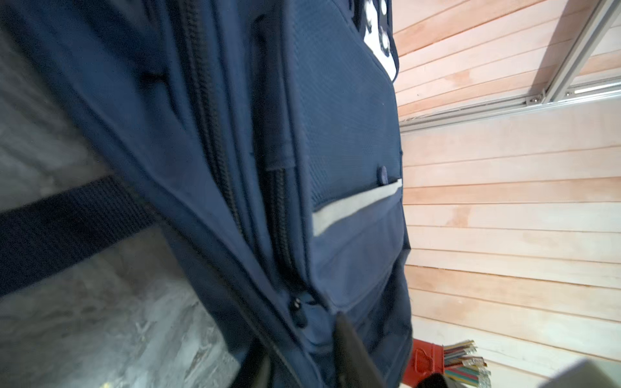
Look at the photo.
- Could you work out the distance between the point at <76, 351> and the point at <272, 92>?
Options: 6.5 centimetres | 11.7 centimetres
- 11.7 centimetres
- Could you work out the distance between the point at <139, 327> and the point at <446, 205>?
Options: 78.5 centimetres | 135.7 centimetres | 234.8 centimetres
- 78.5 centimetres
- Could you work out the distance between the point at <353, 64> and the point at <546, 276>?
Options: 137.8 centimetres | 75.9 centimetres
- 75.9 centimetres
